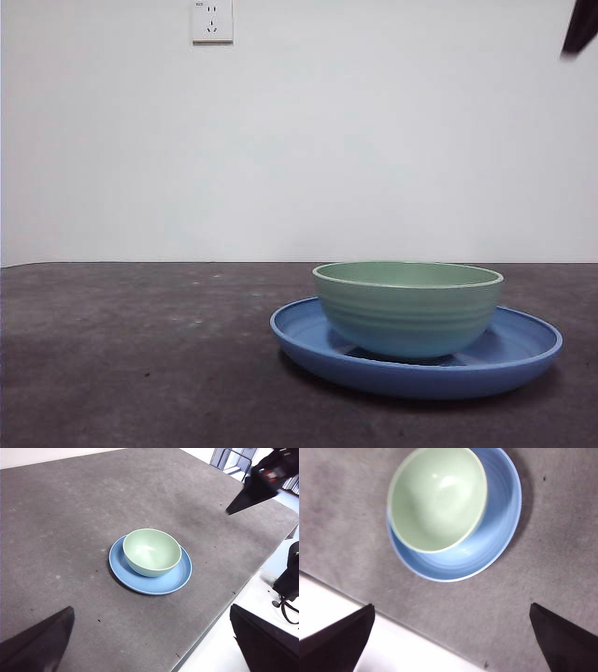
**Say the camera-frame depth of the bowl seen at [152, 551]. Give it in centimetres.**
Around 54.3 centimeters.

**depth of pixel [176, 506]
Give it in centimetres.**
Approximately 74.1 centimeters.

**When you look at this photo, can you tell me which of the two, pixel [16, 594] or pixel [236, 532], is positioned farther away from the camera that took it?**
The more distant is pixel [236, 532].

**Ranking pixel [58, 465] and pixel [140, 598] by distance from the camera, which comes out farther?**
My answer is pixel [58, 465].

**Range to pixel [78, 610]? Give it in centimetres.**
The depth is 40.9 centimeters.

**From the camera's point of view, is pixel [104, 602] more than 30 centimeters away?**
yep

